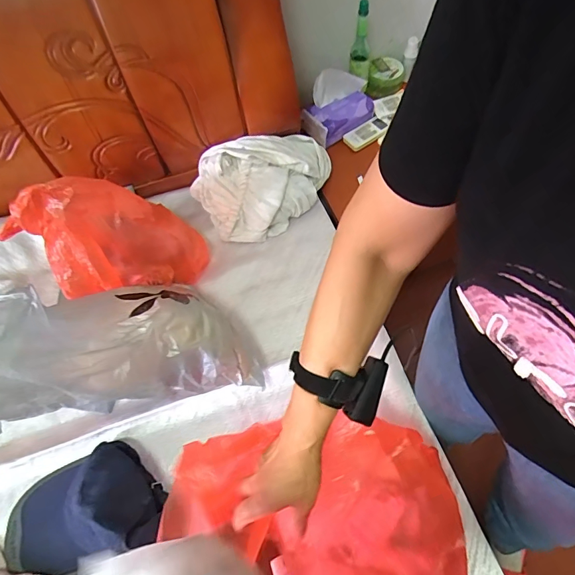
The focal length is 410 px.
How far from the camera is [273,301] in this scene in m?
0.816

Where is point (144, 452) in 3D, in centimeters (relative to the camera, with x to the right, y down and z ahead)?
(-24.0, 27.7, 70.4)

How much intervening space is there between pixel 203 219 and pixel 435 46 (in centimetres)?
70.0

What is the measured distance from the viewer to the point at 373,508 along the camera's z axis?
0.515 metres

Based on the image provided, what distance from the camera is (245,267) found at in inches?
33.89

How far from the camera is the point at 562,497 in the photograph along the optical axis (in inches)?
18.86

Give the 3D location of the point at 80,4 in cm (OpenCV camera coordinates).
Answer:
(-32.8, -44.9, 65.0)

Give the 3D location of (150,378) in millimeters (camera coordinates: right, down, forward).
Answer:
(-202, 135, 616)

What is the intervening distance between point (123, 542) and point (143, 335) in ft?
0.911

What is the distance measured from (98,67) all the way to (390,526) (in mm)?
857

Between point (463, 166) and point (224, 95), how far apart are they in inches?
28.81

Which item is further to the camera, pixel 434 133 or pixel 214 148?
pixel 214 148

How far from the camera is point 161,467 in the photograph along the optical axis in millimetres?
691

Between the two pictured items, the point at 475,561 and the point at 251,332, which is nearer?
the point at 475,561

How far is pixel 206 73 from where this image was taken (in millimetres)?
812

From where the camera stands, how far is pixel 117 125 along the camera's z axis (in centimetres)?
78.0

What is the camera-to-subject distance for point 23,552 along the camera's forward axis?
638 mm

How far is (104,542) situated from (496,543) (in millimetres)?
866

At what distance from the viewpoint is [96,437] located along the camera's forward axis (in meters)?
0.715

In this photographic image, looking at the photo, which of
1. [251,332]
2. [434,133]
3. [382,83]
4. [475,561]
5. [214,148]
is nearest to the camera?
[434,133]

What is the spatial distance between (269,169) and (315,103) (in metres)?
0.251

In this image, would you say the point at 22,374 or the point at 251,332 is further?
the point at 251,332

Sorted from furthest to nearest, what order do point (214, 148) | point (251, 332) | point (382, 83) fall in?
point (382, 83), point (214, 148), point (251, 332)
